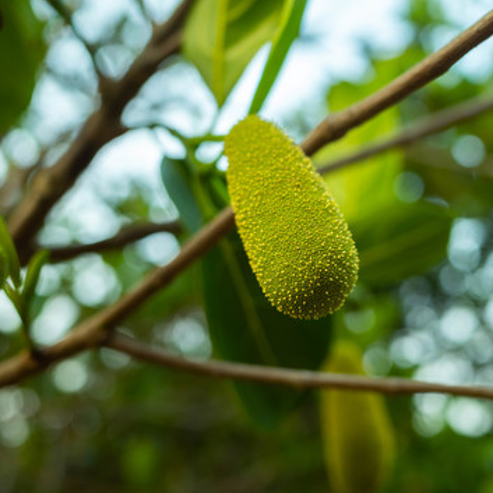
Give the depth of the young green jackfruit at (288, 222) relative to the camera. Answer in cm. It's roughly 34.3 cm from the lens.
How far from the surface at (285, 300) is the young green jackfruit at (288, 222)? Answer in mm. The distance is about 27 mm.
